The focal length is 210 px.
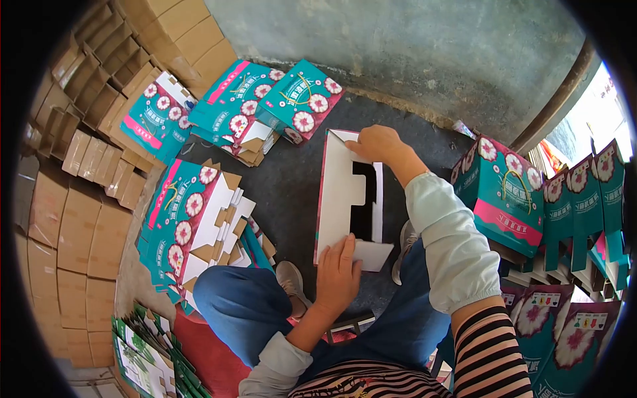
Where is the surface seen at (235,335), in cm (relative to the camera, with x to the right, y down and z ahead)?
(-16.8, 23.4, 29.4)

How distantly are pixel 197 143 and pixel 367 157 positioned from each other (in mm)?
1091

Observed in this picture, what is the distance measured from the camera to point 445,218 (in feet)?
0.78

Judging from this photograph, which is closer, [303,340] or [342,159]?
[303,340]

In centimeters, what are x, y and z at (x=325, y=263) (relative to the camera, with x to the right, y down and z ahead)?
(-0.1, 10.0, 36.2)

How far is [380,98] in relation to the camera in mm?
909

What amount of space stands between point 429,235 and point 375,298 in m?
0.51

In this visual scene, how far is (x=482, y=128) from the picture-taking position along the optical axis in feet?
2.40

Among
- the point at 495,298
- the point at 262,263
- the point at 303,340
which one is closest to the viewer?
the point at 495,298

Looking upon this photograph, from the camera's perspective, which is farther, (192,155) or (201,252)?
(192,155)

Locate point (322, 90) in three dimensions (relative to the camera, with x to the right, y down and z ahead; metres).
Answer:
(-0.019, -0.511, 0.785)

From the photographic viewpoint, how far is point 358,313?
66.1 cm

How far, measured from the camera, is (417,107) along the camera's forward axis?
852 millimetres

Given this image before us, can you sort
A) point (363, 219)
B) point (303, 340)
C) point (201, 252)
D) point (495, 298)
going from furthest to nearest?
point (201, 252) > point (363, 219) > point (303, 340) > point (495, 298)

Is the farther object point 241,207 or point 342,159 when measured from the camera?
point 241,207

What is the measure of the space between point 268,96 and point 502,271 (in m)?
1.20

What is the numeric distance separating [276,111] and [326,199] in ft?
1.62

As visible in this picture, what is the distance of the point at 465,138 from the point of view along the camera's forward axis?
2.500 ft

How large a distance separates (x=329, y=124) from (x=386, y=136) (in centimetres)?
68.7

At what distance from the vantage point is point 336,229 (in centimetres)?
41.8

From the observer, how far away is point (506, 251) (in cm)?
47.7

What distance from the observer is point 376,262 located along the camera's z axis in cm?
37.6

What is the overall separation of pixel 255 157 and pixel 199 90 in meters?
0.66
